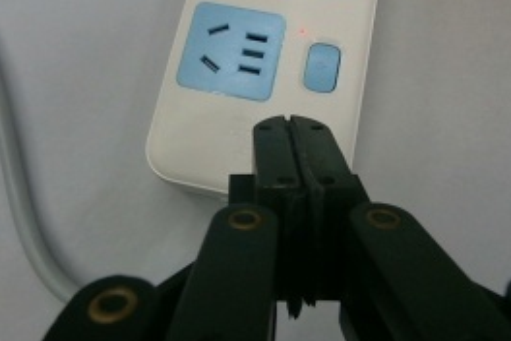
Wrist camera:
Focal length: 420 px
The span of the small blue switch at <324, 53> from edge to edge is 12 mm.
The estimate for the length of the small blue switch at <324, 53> is 18 mm.
The actual distance between the small blue switch at <324, 53> and the power strip at <271, 49> is close to 19 mm.
The camera is separated from the power strip by 151 mm.
